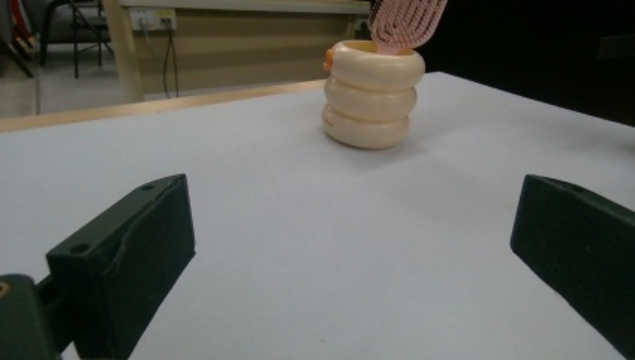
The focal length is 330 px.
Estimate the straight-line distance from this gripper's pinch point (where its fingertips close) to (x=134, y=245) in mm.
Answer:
67

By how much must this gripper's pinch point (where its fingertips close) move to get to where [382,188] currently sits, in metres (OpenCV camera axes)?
(0.050, 0.005, 0.188)

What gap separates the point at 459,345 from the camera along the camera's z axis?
172 millimetres

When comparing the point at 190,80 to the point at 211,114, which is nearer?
the point at 211,114

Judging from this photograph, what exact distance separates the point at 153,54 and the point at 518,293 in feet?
5.18

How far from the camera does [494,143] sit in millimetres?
410

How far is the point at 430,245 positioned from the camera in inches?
9.36

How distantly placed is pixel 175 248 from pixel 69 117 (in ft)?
1.38

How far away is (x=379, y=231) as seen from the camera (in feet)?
0.81

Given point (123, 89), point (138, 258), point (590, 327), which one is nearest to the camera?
point (138, 258)

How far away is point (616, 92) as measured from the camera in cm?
71.1

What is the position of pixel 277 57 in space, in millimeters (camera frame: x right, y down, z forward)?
(-210, -647, 1717)

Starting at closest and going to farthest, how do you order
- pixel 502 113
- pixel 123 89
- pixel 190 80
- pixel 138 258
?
pixel 138 258 → pixel 502 113 → pixel 190 80 → pixel 123 89

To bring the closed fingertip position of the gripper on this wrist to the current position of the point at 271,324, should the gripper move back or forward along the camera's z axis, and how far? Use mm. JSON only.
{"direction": "forward", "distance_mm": 62}

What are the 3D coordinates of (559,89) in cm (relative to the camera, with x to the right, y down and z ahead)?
(59.2, -22.3, 78.9)

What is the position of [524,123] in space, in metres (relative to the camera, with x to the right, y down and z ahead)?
(0.307, -0.084, 0.478)

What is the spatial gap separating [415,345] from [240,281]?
0.10 m

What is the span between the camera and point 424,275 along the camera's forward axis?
8.38 inches

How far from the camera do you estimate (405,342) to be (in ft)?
0.56

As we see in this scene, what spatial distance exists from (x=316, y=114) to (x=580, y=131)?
0.39 meters

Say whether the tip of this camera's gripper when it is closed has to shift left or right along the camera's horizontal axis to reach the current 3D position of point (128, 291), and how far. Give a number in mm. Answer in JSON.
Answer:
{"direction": "left", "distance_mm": 47}

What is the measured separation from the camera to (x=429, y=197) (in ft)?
0.96

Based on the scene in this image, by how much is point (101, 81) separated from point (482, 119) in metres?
2.98

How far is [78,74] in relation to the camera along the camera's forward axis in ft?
8.85

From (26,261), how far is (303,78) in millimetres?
1783

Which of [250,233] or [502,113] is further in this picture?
[502,113]

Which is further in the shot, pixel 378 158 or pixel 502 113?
pixel 502 113
